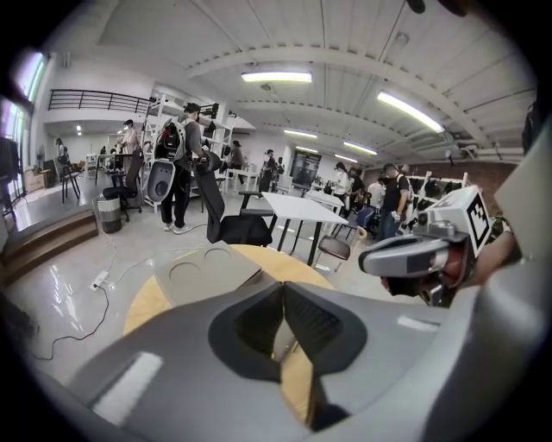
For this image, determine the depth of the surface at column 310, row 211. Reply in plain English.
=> Measured from the camera, the surface at column 310, row 211 is 114.3 centimetres away.
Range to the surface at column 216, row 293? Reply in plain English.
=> From the lens, the surface at column 216, row 293 is about 26.0 centimetres away.
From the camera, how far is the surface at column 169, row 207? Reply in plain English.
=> Relative to the camera, the surface at column 169, row 207 sits at a depth of 150.3 centimetres.
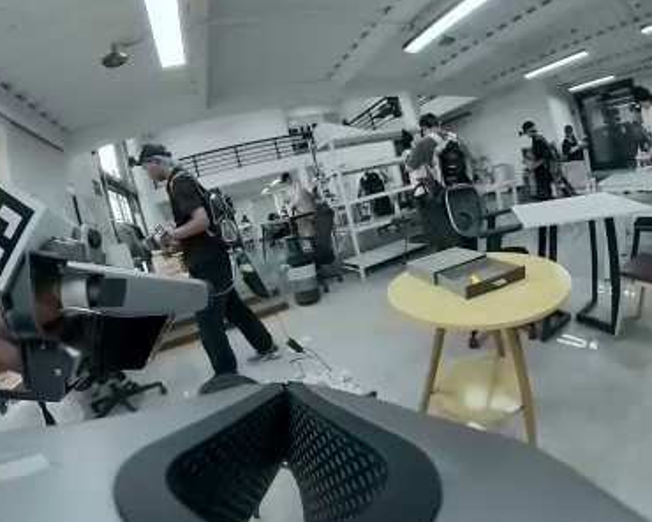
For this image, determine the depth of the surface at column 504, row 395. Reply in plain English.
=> Measured from the camera, the surface at column 504, row 395 is 86.9 centimetres away.
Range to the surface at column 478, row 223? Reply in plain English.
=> From the lens, the surface at column 478, row 223 is about 172.0 centimetres away.
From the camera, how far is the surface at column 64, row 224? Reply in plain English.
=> Relative to the camera, the surface at column 64, row 224 sits at a depth of 15.4 centimetres.
